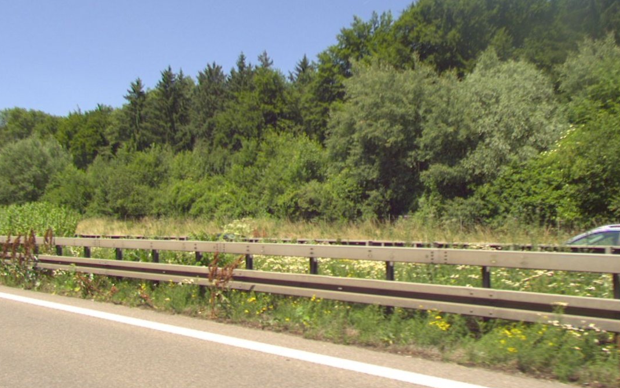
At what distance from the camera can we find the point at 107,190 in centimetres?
6586

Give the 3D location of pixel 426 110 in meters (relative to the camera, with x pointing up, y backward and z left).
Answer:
(5.48, -39.79, -7.86)

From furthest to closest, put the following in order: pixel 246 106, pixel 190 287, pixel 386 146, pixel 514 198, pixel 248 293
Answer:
pixel 246 106, pixel 386 146, pixel 514 198, pixel 190 287, pixel 248 293

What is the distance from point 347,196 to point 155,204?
23440mm

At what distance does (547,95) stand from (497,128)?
4893 mm

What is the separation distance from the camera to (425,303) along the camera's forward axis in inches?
265

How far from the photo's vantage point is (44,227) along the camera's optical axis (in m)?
14.2

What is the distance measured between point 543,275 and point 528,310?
1.27 meters

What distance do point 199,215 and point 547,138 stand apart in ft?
102

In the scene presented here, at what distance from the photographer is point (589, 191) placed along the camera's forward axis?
31.7 meters

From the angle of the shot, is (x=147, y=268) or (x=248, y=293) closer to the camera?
(x=248, y=293)

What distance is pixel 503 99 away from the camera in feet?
119

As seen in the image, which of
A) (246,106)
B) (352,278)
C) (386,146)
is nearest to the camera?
(352,278)

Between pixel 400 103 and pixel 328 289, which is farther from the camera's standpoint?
pixel 400 103

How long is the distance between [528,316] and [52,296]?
9340mm

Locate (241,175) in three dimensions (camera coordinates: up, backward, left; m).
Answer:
(1.84, -57.84, 6.95)

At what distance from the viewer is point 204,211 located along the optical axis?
52.7 metres

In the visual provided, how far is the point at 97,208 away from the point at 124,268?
59.4 m

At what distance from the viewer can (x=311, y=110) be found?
68563mm

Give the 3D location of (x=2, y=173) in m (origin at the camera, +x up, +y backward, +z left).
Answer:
(2.75, -78.25, 42.66)

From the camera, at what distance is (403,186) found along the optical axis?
128 ft

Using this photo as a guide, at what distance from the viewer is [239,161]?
61.2m

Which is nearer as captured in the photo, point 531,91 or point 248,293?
point 248,293
